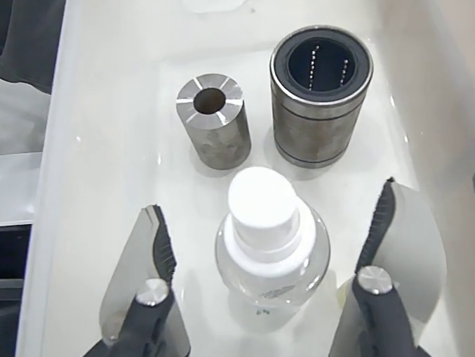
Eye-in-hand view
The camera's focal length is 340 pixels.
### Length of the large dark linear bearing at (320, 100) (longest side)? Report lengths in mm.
~79 millimetres.

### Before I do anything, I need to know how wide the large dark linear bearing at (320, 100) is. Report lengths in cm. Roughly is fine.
~5 centimetres.

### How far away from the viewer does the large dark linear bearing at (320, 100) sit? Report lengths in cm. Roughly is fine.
~16 centimetres.

